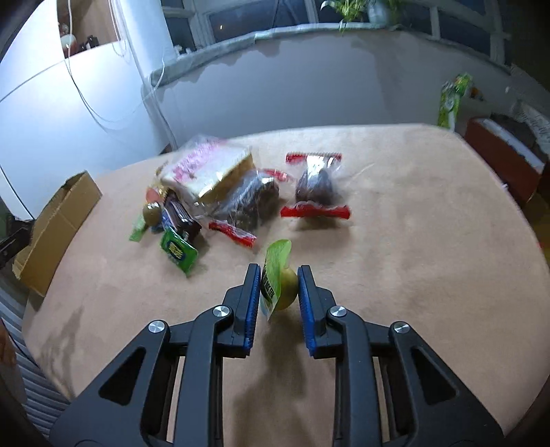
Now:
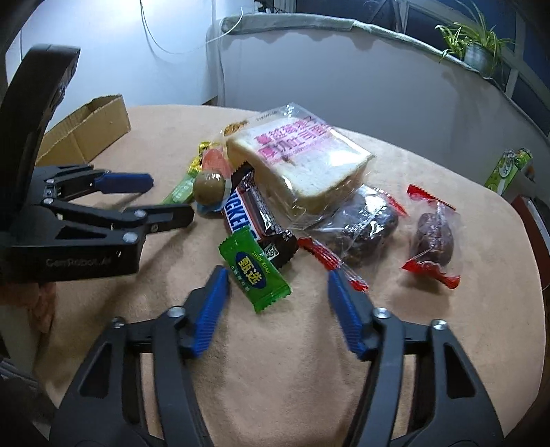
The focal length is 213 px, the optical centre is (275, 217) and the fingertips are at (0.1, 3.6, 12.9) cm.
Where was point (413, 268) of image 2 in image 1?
[290, 213]
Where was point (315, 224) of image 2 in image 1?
[214, 209]
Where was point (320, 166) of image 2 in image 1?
[212, 171]
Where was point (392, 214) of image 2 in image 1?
[262, 181]
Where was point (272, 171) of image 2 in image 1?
[181, 187]
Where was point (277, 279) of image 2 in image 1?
[190, 250]
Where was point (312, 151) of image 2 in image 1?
[208, 163]
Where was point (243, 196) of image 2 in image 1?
[168, 209]
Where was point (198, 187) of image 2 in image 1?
[146, 216]
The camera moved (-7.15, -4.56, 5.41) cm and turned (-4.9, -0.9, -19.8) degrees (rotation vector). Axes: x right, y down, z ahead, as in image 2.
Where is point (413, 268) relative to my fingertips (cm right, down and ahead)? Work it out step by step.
Match in image 1: (290, 213)
Lens distortion: too large to triangulate
Depth: about 11.5 cm
Right of the camera: about 9.0 cm
Down from the camera: about 3.3 cm
From the fingertips = (right, down, depth) - fingertips = (9.0, 3.3, 11.5) - (0.1, 3.6, 12.9) = (8.9, -0.3, -1.4) cm
Between the fingers? no
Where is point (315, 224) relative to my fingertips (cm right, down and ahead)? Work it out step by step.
Match in image 1: (214, 209)
Lens distortion: small
With the camera's turn undone = (214, 209) rotated by (4.9, 0.9, 19.8) degrees = (226, 171)
Parallax in x = 226 - 315 = -89 px
Pixels from centre = 226 - 275 = -49 px
Depth = (focal length * move right - pixels from centre * move ahead) / parallax = (213 * (-7.15) - (-49) * 5.41) / (-89) = (-1522.95 - (-265.09)) / (-89) = -1257.86 / (-89) = 14.1 cm
Right of the camera = (x - centre x) * depth / focal length = (315 - 275) * 14.1 / 213 = 2.6 cm
Down from the camera = (y - centre y) * depth / focal length = (224 - 217) * 14.1 / 213 = 0.5 cm
From the fingertips = (right, down, depth) - fingertips = (2.6, 0.5, 14.1) - (0.1, 3.6, 12.9) = (2.5, -3.1, 1.2) cm
Between the fingers? no
